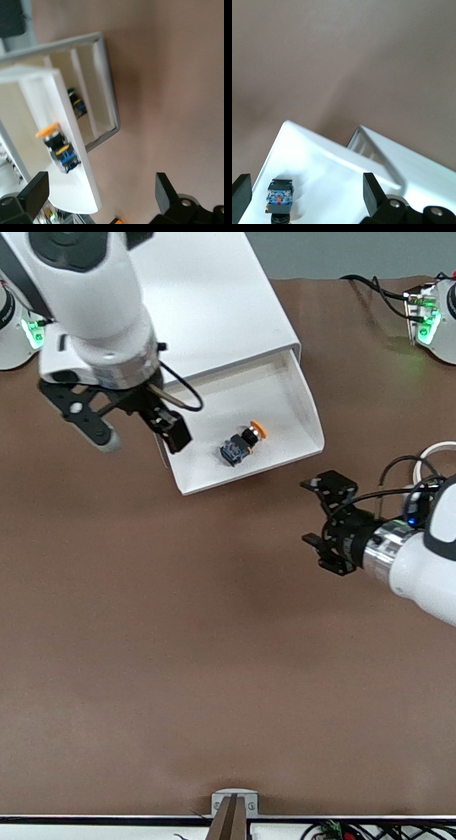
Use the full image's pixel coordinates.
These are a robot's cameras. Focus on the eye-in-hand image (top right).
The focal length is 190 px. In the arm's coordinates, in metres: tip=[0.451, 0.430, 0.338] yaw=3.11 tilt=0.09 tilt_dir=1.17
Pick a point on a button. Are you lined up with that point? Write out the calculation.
Button: at (280, 197)
Where the gripper would land: (312, 139)
Offset right in the image ≈ -0.050 m
Offset up in the image ≈ -0.091 m
Image right, in the arm's axes = (cos(yaw), sin(yaw)) = (cos(3.11), sin(3.11)) = (-1.000, 0.032)
Image up, in the arm's axes = (-sin(yaw), cos(yaw)) = (-0.032, -1.000)
Move = offset right × image right + offset up × image up = -0.050 × (-1.000, 0.032) + (-0.091) × (-0.032, -1.000) = (0.053, 0.089) m
Target = tip + move = (0.451, 0.430) + (0.053, 0.089) = (0.504, 0.519) m
Length of the move = √(0.053² + 0.089²) = 0.104 m
Lined up (within 0.02 m)? 0.104 ≥ 0.02, so no
